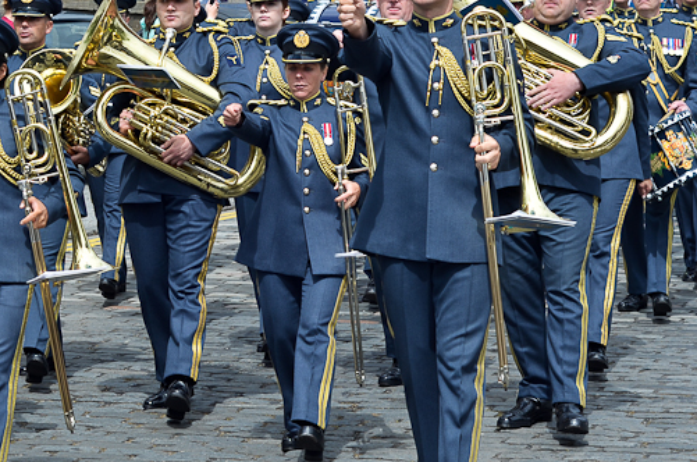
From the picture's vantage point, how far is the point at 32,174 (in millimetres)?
6104

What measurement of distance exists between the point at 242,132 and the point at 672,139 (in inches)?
159

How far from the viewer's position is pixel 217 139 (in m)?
7.76

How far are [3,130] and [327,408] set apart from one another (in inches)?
78.1

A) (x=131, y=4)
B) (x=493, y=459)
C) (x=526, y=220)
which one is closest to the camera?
(x=526, y=220)

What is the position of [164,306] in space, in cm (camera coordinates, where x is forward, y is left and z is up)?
(825, 98, -40)

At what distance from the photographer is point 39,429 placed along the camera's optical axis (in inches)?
301

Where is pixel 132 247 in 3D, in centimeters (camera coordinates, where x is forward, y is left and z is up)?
(824, 115, -9)

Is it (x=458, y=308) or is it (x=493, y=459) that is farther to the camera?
(x=493, y=459)

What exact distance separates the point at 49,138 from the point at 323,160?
1.63 meters

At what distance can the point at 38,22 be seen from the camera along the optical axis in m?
8.65

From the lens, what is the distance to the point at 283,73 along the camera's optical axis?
8125 mm

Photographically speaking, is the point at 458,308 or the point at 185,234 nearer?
the point at 458,308

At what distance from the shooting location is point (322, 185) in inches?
290

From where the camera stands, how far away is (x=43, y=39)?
8.78 m

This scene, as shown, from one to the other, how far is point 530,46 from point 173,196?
206cm

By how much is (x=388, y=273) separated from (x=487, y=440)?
1.75 meters

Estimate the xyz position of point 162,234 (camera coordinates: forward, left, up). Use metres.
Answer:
(8.21, 0.99, -0.02)

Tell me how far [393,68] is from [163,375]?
9.67ft

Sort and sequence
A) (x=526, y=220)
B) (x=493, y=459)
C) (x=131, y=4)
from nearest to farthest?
(x=526, y=220)
(x=493, y=459)
(x=131, y=4)

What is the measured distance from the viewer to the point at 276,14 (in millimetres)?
9325

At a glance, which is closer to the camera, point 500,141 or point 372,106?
point 500,141

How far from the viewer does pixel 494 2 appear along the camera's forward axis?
5779mm
